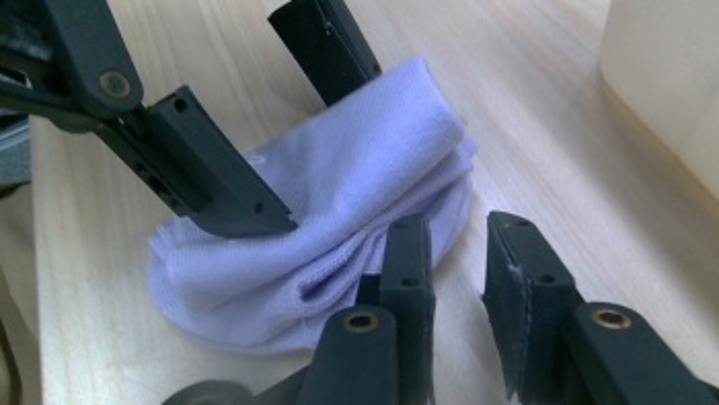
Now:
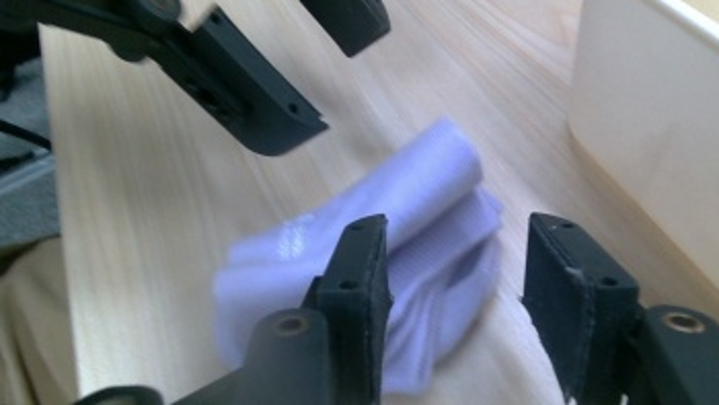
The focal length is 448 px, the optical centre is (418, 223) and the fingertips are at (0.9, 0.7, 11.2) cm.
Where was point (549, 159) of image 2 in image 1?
[576, 106]
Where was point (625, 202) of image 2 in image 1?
[661, 154]
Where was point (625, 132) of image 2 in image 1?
[671, 67]
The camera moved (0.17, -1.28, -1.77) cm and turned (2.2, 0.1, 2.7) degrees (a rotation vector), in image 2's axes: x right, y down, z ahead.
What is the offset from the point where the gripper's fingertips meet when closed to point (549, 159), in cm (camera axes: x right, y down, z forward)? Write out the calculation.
Match in image 1: (576, 106)
Lens distortion: small
Corrected for the turn = (576, 106) rotated by (-2.2, -0.1, -2.7) degrees = (568, 117)
Shift in y = 117 - 159 = -42 px
Pixels from centre = 117 - 223 = -106 px
Depth = (focal length · move down - pixels from centre · move ahead) / shift = (448 · (-1.28) - (-106) · (-1.77)) / (-42) = (-573.44 - 187.62) / (-42) = -761.06 / (-42) = 18.1 cm
Right of the camera = (x - centre x) · depth / focal length = (549 - 418) · 18.1 / 448 = 5.3 cm
Down from the camera = (y - centre y) · depth / focal length = (159 - 223) · 18.1 / 448 = -2.6 cm
Offset = (right, down, depth) - fingertips = (5.3, -2.6, 18.1) - (0.9, 0.7, 11.2) = (4.4, -3.3, 6.9) cm
Between the fingers? no
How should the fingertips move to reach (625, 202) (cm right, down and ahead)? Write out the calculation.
Match in image 1: (661, 154)
Lens distortion: small
Corrected for the turn = (661, 154) rotated by (-2.2, -0.1, -2.7) degrees = (656, 160)
Shift in y = 160 - 202 = -42 px
Pixels from centre = 160 - 223 = -63 px
Depth = (focal length · move down - pixels from centre · move ahead) / shift = (448 · (-1.28) - (-63) · (-1.77)) / (-42) = (-573.44 - 111.51) / (-42) = -684.95 / (-42) = 16.3 cm
Right of the camera = (x - centre x) · depth / focal length = (625 - 418) · 16.3 / 448 = 7.5 cm
Down from the camera = (y - centre y) · depth / focal length = (202 - 223) · 16.3 / 448 = -0.8 cm
Offset = (right, down, depth) - fingertips = (7.5, -0.8, 16.3) - (0.9, 0.7, 11.2) = (6.6, -1.5, 5.1) cm
Between the fingers? no
